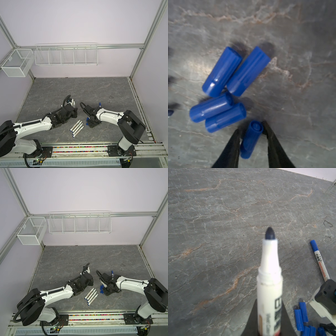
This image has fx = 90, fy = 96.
Estimate the camera's range to the spot at pixel (296, 325). Answer in metres. Leave out the unit.

0.185

Estimate the camera's range to the spot at pixel (334, 246). Answer in metres. Leave out the unit.

0.289

Estimate the camera's range to the spot at pixel (314, 225). Answer in metres. Leave out the unit.

0.310

